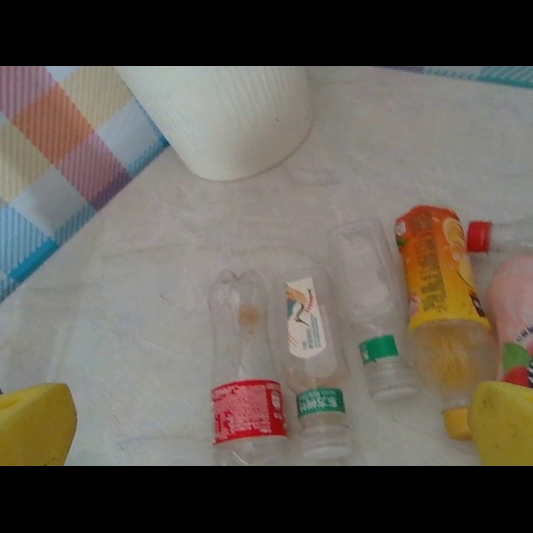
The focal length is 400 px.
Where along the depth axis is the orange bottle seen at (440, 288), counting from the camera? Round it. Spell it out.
thirty-three centimetres
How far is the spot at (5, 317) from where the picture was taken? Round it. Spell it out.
fifty-six centimetres
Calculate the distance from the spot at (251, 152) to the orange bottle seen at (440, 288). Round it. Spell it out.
thirty-one centimetres
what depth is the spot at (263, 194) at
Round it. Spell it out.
fifty-four centimetres
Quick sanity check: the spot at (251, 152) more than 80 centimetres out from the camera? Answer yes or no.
no
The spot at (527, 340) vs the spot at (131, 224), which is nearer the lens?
the spot at (527, 340)
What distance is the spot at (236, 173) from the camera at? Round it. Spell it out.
fifty-six centimetres
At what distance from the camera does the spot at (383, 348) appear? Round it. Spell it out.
thirty-three centimetres
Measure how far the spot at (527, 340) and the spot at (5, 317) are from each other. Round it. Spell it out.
sixty-three centimetres
